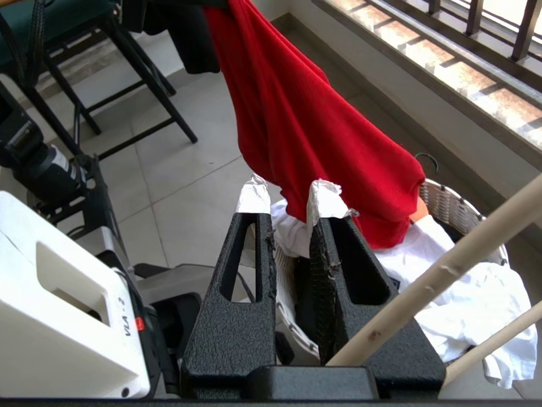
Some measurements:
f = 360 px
Q1. Quick check: how far is pixel (270, 133) from pixel (213, 108) (centimeters)? Leave out the unit.
A1. 118

Q2. Compute the depth difference, pixel (186, 210) minus pixel (153, 289). In centimeters, please. Leave out the unit.
A2. 45

Q3. Give the depth of pixel (96, 65) relative to the camera. In centimeters, please. Leave out the unit.
A3. 148

Q4. Camera distance of pixel (477, 72) (centimeters)? Leave out the unit.
A4. 85

